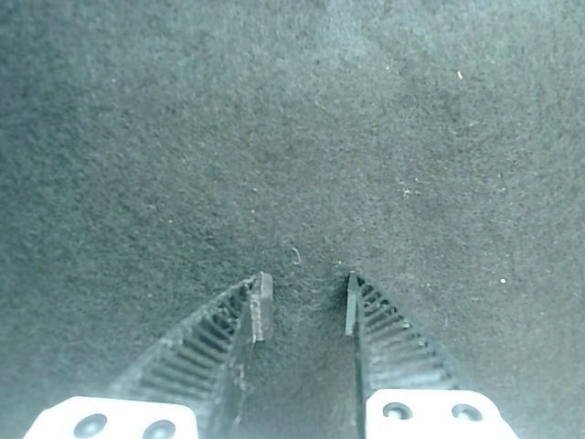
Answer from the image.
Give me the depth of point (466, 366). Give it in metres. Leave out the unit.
0.14
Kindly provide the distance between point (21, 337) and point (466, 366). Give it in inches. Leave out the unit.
6
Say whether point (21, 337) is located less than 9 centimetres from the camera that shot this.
no
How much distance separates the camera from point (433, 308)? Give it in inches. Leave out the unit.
5
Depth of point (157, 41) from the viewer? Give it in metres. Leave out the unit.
0.13
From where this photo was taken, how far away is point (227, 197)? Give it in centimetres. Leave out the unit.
13
